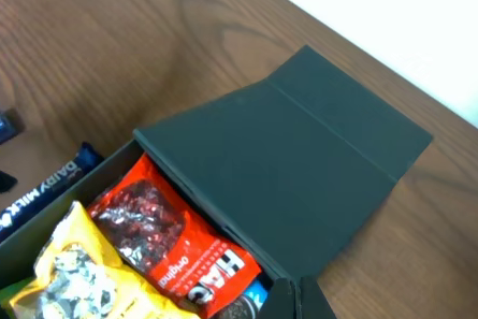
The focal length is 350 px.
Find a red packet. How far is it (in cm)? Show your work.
Pixel: (197, 265)
Opposite edges: (114, 186), (233, 300)
Size in the image = √((233 - 114)² + (300 - 186)²) = 165 px
Actual size ≈ 14.9 cm
Depth = focal length · actual size / size in the image = 350 · 14.9 / 165 = 31.6 cm
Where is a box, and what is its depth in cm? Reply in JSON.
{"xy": [287, 157], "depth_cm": 35.2}
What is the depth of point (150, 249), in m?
0.29
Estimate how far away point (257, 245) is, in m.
0.27
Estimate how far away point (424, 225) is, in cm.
36.5
